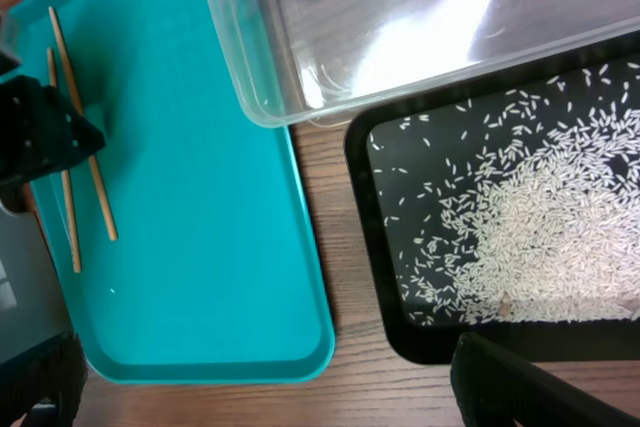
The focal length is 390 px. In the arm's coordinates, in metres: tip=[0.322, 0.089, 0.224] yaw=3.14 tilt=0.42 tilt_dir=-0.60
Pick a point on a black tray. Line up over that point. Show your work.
Black tray: at (603, 339)
Spot straight below the gripper: (367, 203)
Offset right in the picture ≈ 0.161 m
Offset up in the picture ≈ -0.081 m
Picture right, in the arm's axes = (cos(yaw), sin(yaw)) = (cos(3.14), sin(3.14)) = (-1.000, 0.002)
Picture up, in the arm's axes = (-sin(yaw), cos(yaw)) = (-0.002, -1.000)
Move = offset right × picture right + offset up × picture up = 0.161 × (-1.000, 0.002) + (-0.081) × (-0.002, -1.000) = (-0.161, 0.081) m
Goal = tip + move = (0.322, 0.089) + (-0.161, 0.081) = (0.161, 0.170) m
Distance to move = √((-0.161)² + 0.081²) = 0.180 m
Lined up to begin with (within 0.02 m)? 0.180 ≥ 0.02, so no
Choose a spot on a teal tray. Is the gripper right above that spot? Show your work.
Teal tray: at (194, 297)
Spot straight below the gripper: (367, 203)
Offset right in the picture ≈ -0.163 m
Offset up in the picture ≈ -0.106 m
Picture right, in the arm's axes = (cos(yaw), sin(yaw)) = (cos(3.14), sin(3.14)) = (-1.000, 0.002)
Picture up, in the arm's axes = (-sin(yaw), cos(yaw)) = (-0.002, -1.000)
Move = offset right × picture right + offset up × picture up = -0.163 × (-1.000, 0.002) + (-0.106) × (-0.002, -1.000) = (0.163, 0.106) m
Goal = tip + move = (0.322, 0.089) + (0.163, 0.106) = (0.485, 0.195) m
Distance to move = √(0.163² + 0.106²) = 0.194 m
Lined up (within 0.02 m)? 0.194 ≥ 0.02, so no
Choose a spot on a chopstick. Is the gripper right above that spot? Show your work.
Chopstick: at (65, 57)
Spot straight below the gripper: (367, 203)
Offset right in the picture ≈ -0.301 m
Offset up in the picture ≈ 0.129 m
Picture right, in the arm's axes = (cos(yaw), sin(yaw)) = (cos(3.14), sin(3.14)) = (-1.000, 0.002)
Picture up, in the arm's axes = (-sin(yaw), cos(yaw)) = (-0.002, -1.000)
Move = offset right × picture right + offset up × picture up = -0.301 × (-1.000, 0.002) + 0.129 × (-0.002, -1.000) = (0.301, -0.130) m
Goal = tip + move = (0.322, 0.089) + (0.301, -0.130) = (0.623, -0.041) m
Distance to move = √(0.301² + (-0.130)²) = 0.328 m
Lined up (within 0.02 m)? 0.328 ≥ 0.02, so no
